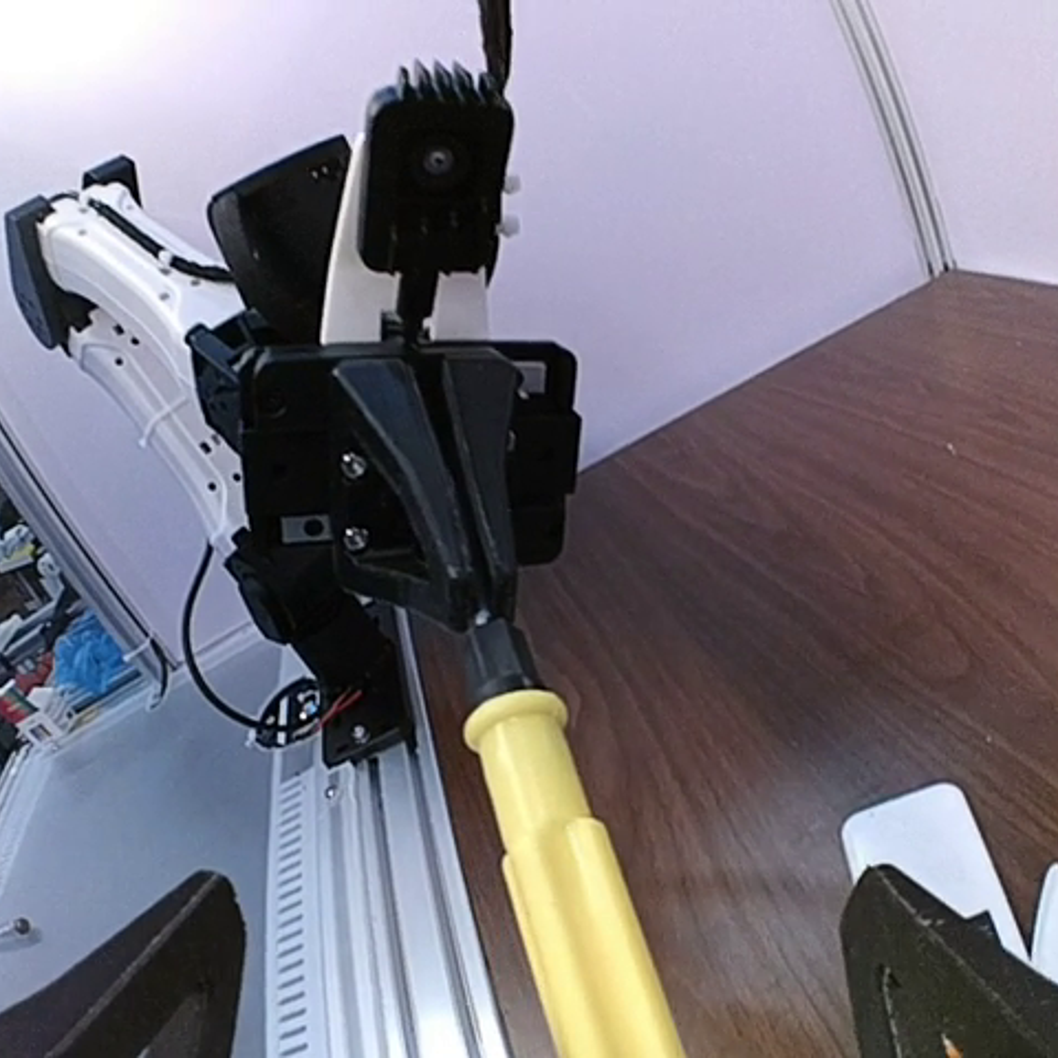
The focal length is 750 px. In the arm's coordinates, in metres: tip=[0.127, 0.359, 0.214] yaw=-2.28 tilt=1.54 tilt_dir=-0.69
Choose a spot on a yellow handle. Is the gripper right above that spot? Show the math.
Yellow handle: at (554, 851)
Spot straight below the gripper: (566, 948)
Error right in the picture: about 0.001 m
Error up in the picture: about 0.014 m
Picture right, in the arm's axes = (cos(yaw), sin(yaw)) = (cos(-2.28), sin(-2.28)) = (-0.651, -0.759)
Picture up, in the arm's axes = (-sin(yaw), cos(yaw)) = (0.759, -0.651)
Move = error right * picture right + error up * picture up = 0.001 * (-0.651, -0.759) + 0.014 * (0.759, -0.651) = (0.010, -0.010) m
New position = tip + move = (0.127, 0.359) + (0.010, -0.010) = (0.137, 0.349) m
Length of the move = sqrt(0.010^2 + (-0.010)^2) = 0.014 m
Lined up (within 0.02 m)? 0.014 < 0.02, so yes
